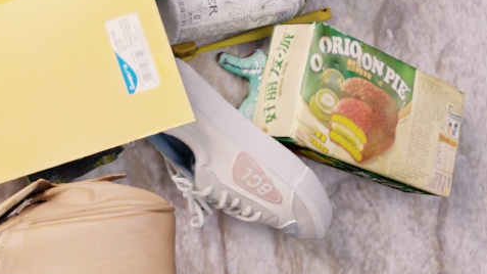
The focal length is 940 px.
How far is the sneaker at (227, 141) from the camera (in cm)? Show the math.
Edges: (179, 76), (331, 205)
Physical size across the line of sight: about 17.6 cm
Apparent size = sqrt((331 - 179)^2 + (205 - 76)^2) = 199 px
Depth = focal length * physical size / apparent size = 940 * 17.6 / 199 = 83.1 cm
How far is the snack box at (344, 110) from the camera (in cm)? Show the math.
Edges: (262, 70), (460, 137)
Physical size across the line of sight: about 20.4 cm
Apparent size = sqrt((460 - 262)^2 + (137 - 70)^2) = 209 px
Depth = focal length * physical size / apparent size = 940 * 20.4 / 209 = 91.8 cm
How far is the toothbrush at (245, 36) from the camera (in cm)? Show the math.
Edges: (173, 53), (332, 15)
Physical size across the line of sight: about 15.8 cm
Apparent size = sqrt((332 - 173)^2 + (53 - 15)^2) = 163 px
Depth = focal length * physical size / apparent size = 940 * 15.8 / 163 = 91.1 cm
